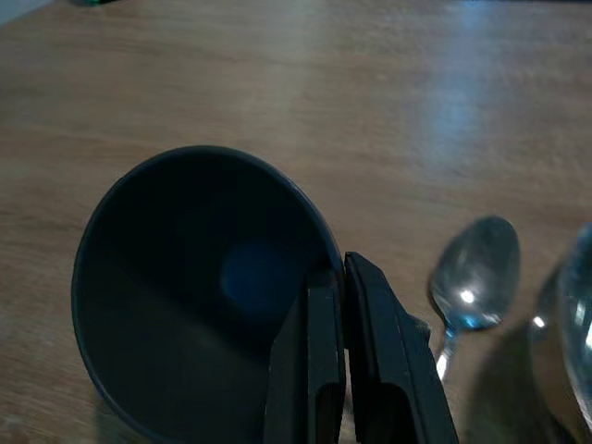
### Identify whichever of pixel x=163, y=329 and pixel x=512, y=161 lies farther from the camera. Format: JSON
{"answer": "pixel x=512, y=161"}

### Note to self: check how much farther pixel x=353, y=127 is from the camera than pixel x=105, y=257. Measure in cm. Format: JSON
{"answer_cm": 17.3}

### distance camera pixel x=179, y=56
Measure in cm. Format: JSON
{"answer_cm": 39.8}

### How far does pixel x=425, y=151 lie from the point of view of this shot, in cm? Format: JSON
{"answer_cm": 27.0}

### depth of pixel x=454, y=388
Measure in cm. Format: JSON
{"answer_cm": 15.8}

### Measure pixel x=454, y=388 to pixel x=425, y=151, straight line. Measure in cm. Format: JSON
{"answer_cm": 16.7}

